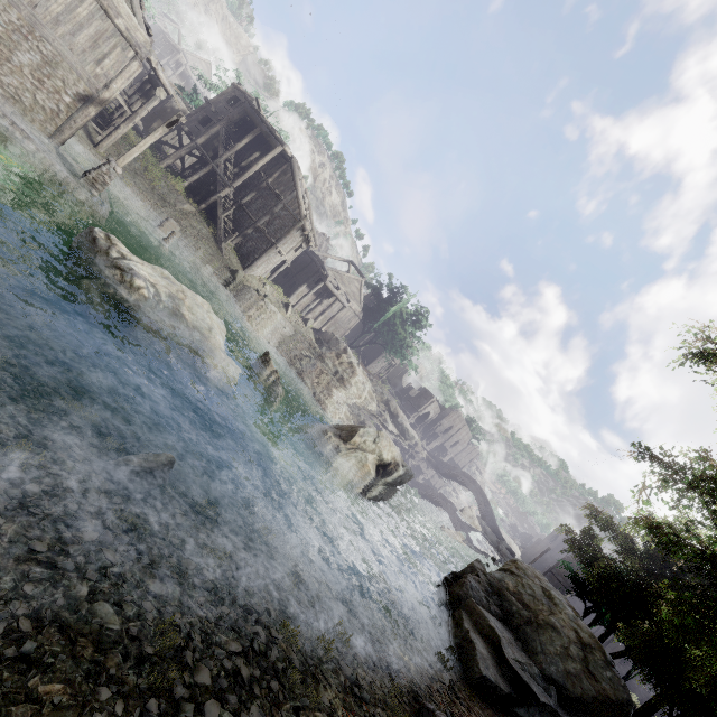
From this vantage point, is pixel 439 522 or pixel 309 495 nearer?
pixel 309 495

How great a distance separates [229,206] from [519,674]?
32.8 metres

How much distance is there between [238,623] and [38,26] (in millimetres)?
20901

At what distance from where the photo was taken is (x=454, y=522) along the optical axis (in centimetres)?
4156

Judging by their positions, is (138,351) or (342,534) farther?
(342,534)

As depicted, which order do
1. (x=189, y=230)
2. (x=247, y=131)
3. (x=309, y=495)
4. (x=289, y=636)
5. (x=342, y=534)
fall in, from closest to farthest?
1. (x=289, y=636)
2. (x=342, y=534)
3. (x=309, y=495)
4. (x=189, y=230)
5. (x=247, y=131)

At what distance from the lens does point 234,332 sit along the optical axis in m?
21.6

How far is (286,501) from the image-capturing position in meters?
11.8

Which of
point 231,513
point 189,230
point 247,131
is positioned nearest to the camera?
point 231,513

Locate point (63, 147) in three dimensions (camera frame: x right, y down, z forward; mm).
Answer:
(-13419, -9600, 16297)

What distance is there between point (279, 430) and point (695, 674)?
17.3m

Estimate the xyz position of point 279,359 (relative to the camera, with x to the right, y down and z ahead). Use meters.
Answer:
(-5.82, 0.04, 26.44)

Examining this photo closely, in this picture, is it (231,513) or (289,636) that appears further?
(231,513)

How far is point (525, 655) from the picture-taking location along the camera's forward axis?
1268 centimetres

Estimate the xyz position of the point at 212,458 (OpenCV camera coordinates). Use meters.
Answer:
(-3.98, 2.73, 9.75)

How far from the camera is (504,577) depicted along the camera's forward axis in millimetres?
16766

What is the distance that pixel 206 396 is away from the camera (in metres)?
12.7

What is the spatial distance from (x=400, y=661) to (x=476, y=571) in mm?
9346

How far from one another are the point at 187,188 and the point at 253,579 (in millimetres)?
32984

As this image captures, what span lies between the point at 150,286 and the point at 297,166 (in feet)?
82.5

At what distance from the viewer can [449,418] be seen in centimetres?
7288

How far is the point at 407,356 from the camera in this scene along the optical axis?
49781 mm

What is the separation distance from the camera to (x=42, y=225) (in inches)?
458
